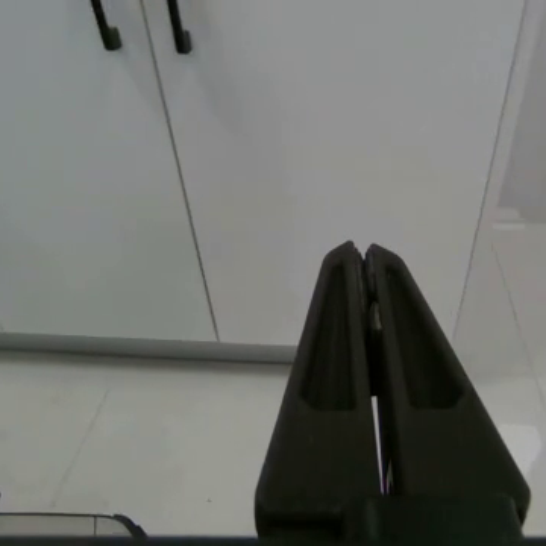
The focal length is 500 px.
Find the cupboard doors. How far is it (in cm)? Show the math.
Position in the image: (301, 153)
Edge pixels: (182, 172), (486, 172)
Size in the image = 486 − 182 = 304 px
Real size ≈ 38.2 cm
Distance from the camera = focal length × real size ÷ size in the image = 500 × 38.2 ÷ 304 = 62.8 cm
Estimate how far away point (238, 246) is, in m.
0.707
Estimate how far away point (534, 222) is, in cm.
123.3
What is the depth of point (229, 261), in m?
0.727
